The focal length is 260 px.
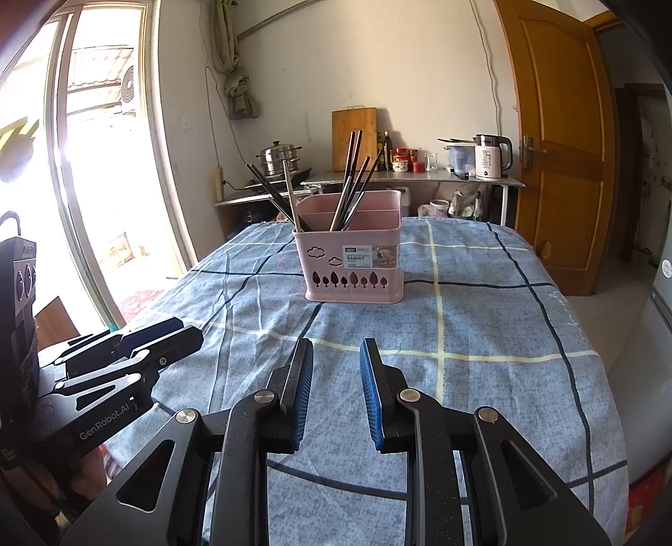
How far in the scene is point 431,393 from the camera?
223 millimetres

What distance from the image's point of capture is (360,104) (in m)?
1.42

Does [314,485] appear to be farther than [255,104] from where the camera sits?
No

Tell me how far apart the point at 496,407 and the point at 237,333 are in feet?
1.08

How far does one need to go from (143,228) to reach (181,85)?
2.20 metres

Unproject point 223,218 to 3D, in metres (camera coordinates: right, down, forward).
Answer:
(-0.766, -0.441, 1.634)

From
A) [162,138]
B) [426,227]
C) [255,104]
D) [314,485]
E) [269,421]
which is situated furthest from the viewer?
[255,104]

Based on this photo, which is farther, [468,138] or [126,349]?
[468,138]

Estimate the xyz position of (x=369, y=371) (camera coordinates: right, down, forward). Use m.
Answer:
(0.013, 0.034, 0.094)

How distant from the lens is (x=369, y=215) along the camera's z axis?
1.156ft

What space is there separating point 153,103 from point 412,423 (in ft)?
5.85

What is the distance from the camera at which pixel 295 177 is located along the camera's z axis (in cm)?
144.2

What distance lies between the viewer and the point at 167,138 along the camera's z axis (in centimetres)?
110.2

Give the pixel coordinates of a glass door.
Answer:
(83, 168)

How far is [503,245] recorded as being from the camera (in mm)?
474

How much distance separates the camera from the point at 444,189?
1.53 metres

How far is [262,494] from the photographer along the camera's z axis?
0.04 m

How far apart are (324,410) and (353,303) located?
180 mm
